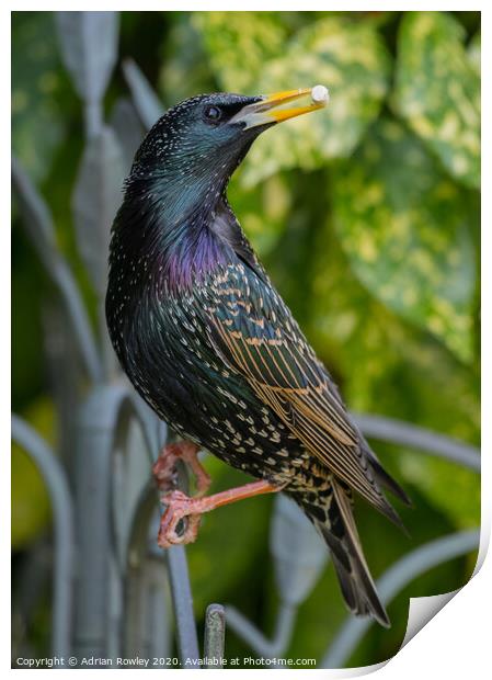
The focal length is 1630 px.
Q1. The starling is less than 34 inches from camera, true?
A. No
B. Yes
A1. B

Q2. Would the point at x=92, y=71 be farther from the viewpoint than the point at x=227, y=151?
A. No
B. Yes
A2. B

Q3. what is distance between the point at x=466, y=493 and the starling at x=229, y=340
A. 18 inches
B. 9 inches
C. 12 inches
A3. B

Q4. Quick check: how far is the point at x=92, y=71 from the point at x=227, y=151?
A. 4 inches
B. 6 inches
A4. B

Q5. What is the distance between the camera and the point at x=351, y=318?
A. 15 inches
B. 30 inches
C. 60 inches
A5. B

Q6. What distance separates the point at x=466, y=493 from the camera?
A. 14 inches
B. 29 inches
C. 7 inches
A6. B

